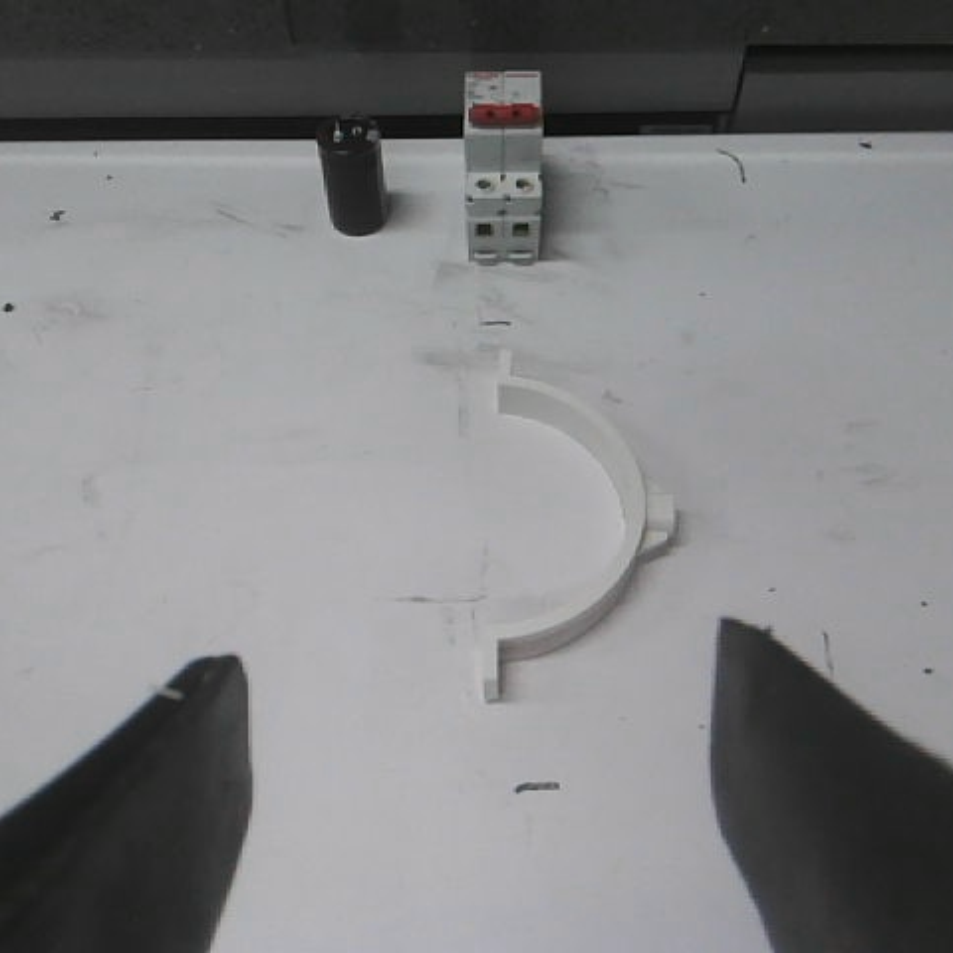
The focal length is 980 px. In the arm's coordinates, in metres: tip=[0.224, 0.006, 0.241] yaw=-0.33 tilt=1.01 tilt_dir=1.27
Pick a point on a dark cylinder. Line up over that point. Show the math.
Dark cylinder: at (348, 139)
Spot straight below the gripper: below the image
Offset right in the image ≈ -0.066 m
Offset up in the image ≈ 0.348 m
Image right, in the arm's axes = (cos(yaw), sin(yaw)) = (cos(-0.33), sin(-0.33)) = (0.946, -0.324)
Image up, in the arm's axes = (-sin(yaw), cos(yaw)) = (0.324, 0.946)
Move = offset right * image right + offset up * image up = -0.066 * (0.946, -0.324) + 0.348 * (0.324, 0.946) = (0.050, 0.351) m
Target = tip + move = (0.224, 0.006) + (0.050, 0.351) = (0.274, 0.357) m
Length of the move = sqrt(0.050^2 + 0.351^2) = 0.355 m
Lined up before the move (within 0.02 m)? 0.355 >= 0.02, so no
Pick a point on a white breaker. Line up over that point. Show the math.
White breaker: at (503, 100)
Spot straight below the gripper: below the image
Offset right in the image ≈ 0.007 m
Offset up in the image ≈ 0.348 m
Image right, in the arm's axes = (cos(yaw), sin(yaw)) = (cos(-0.33), sin(-0.33)) = (0.946, -0.324)
Image up, in the arm's axes = (-sin(yaw), cos(yaw)) = (0.324, 0.946)
Move = offset right * image right + offset up * image up = 0.007 * (0.946, -0.324) + 0.348 * (0.324, 0.946) = (0.119, 0.327) m
Target = tip + move = (0.224, 0.006) + (0.119, 0.327) = (0.343, 0.333) m
Length of the move = sqrt(0.119^2 + 0.327^2) = 0.348 m
Lined up before the move (within 0.02 m)? 0.348 >= 0.02, so no
